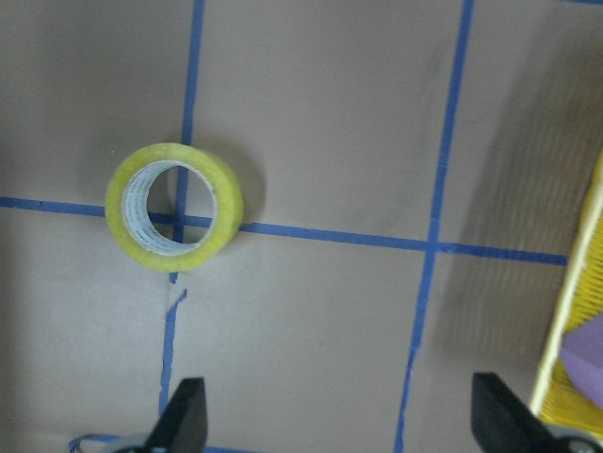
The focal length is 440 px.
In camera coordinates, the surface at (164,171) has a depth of 416 mm.
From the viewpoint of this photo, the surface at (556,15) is 385 mm away.
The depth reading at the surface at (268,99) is 404 mm.
